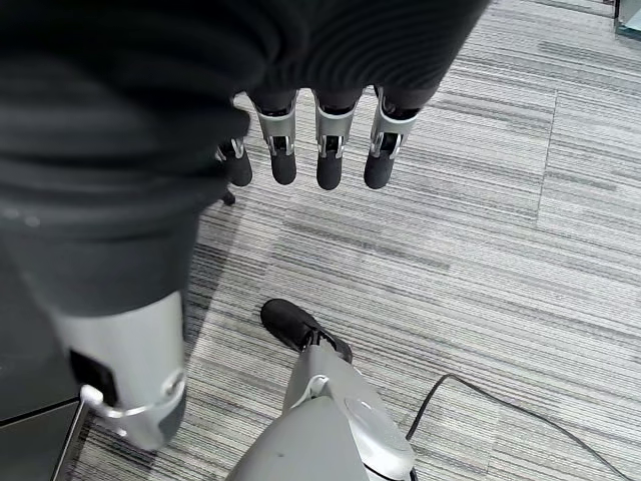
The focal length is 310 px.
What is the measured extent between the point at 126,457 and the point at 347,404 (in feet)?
1.658

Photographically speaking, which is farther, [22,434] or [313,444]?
[22,434]

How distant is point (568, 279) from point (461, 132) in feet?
1.097

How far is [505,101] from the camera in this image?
0.634 m

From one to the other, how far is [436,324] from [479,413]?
0.159 meters

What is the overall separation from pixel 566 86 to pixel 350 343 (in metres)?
0.664

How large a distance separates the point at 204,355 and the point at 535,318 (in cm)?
59.4

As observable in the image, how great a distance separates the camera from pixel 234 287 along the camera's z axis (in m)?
0.611

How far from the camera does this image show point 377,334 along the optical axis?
56.8 centimetres

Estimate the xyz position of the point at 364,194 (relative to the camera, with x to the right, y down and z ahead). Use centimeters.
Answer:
(11.6, -12.2, 62.7)

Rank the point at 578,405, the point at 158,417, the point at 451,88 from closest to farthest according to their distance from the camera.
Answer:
the point at 158,417
the point at 578,405
the point at 451,88

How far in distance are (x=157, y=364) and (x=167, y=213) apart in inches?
1.62

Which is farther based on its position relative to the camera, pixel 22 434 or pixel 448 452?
pixel 448 452

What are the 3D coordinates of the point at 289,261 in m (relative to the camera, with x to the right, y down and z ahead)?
(-0.031, 0.009, 0.611)

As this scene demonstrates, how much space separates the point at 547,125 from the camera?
0.615 metres

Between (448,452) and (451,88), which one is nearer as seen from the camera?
(448,452)

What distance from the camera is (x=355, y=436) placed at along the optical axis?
24.5cm

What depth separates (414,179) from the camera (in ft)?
2.047

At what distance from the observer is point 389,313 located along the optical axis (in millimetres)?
574

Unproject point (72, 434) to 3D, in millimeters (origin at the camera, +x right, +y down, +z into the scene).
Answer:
(-267, 203, 359)

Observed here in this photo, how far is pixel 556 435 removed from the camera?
0.519 meters

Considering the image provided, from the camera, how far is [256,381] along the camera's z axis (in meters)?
0.566

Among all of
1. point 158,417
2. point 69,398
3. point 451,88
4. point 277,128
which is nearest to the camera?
point 158,417
